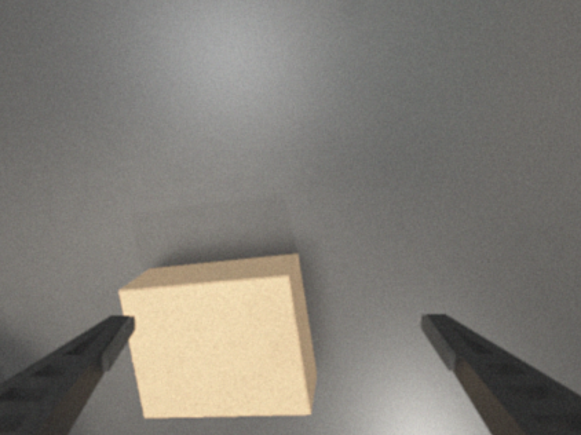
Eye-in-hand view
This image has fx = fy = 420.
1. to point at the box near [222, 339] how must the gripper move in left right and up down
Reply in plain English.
Move 0.026 meters to the left and 0.053 meters down.
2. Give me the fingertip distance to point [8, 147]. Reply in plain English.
approx 0.214 meters
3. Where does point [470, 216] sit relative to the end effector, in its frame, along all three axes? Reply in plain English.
0.093 meters to the right, 0.004 meters up and 0.094 meters forward in the hand's frame.
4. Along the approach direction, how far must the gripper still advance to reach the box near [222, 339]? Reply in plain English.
0.080 meters or so.
